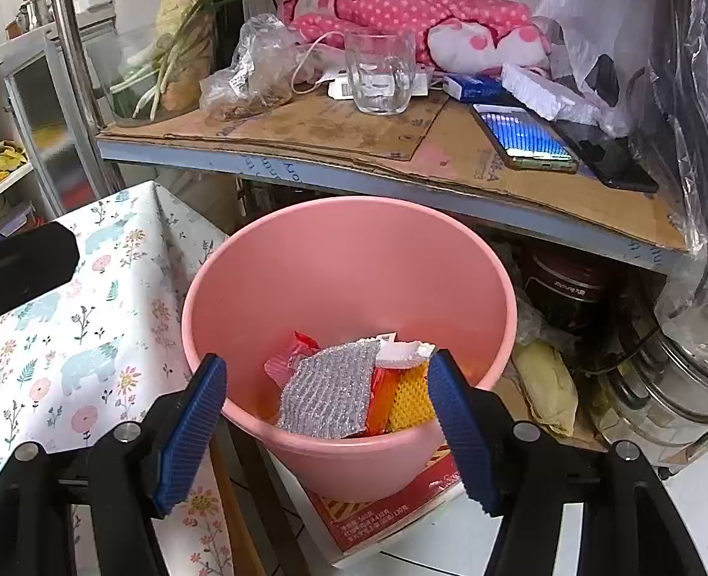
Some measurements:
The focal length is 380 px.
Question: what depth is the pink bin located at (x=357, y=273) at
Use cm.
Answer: 35.1 centimetres

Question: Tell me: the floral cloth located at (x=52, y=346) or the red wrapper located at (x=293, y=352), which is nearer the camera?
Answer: The floral cloth

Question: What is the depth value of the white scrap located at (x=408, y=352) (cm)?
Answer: 33.6 centimetres

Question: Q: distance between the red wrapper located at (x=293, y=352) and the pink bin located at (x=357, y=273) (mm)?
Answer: 108 millimetres

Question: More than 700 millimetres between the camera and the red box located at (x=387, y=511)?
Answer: No

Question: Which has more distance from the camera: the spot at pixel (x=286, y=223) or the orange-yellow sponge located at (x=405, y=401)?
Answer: The orange-yellow sponge located at (x=405, y=401)

